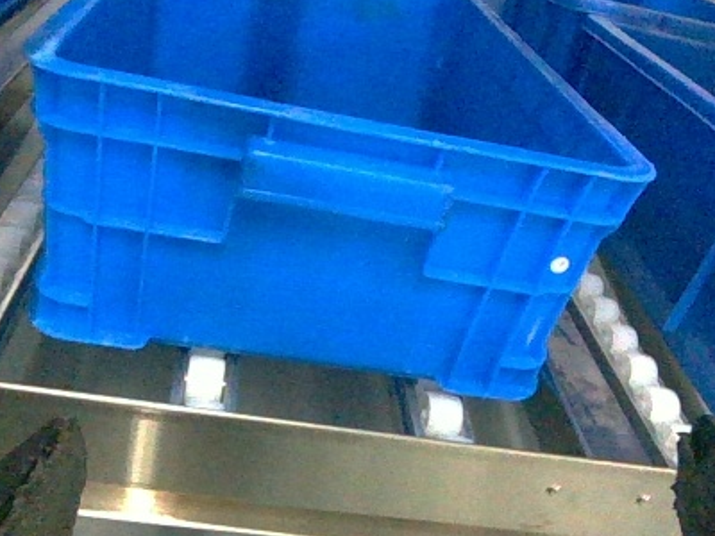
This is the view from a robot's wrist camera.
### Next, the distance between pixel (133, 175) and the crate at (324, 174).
9.3 cm

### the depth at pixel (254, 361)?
45.4 cm

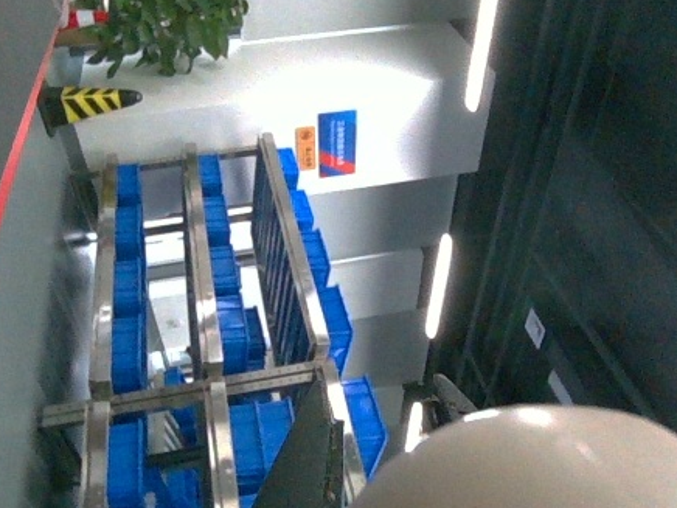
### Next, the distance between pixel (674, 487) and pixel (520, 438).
1.8 cm

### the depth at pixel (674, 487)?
7.4 cm

